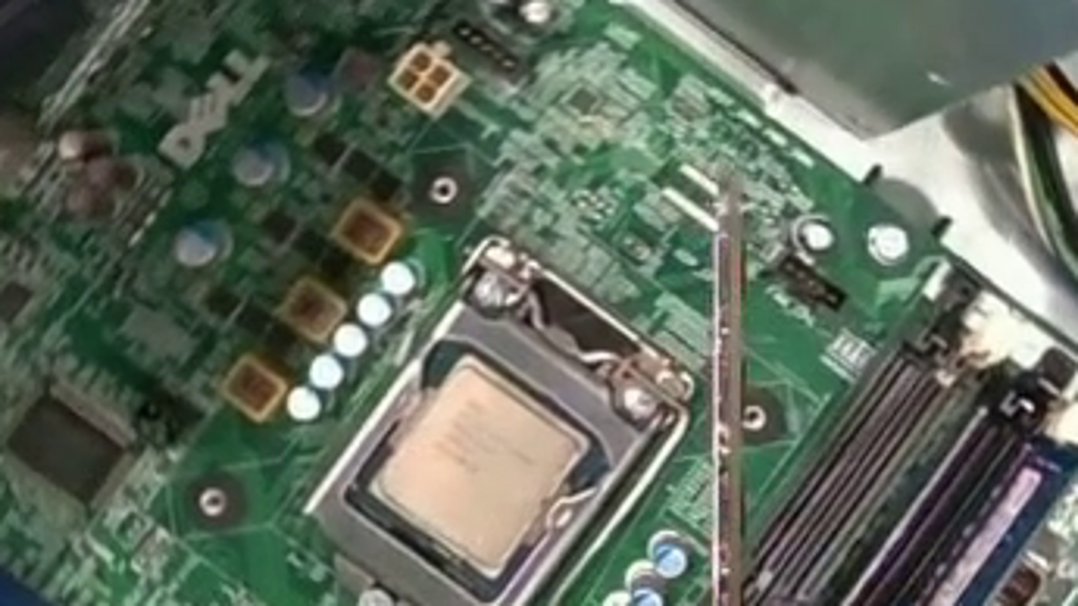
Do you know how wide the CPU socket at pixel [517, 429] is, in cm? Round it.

5 cm.

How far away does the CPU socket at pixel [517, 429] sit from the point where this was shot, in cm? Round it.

23 cm.

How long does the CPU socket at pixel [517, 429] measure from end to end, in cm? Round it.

7 cm.

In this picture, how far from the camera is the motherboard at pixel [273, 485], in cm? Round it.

24 cm.

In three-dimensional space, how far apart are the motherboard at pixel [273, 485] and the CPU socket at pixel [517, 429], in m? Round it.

0.05 m.

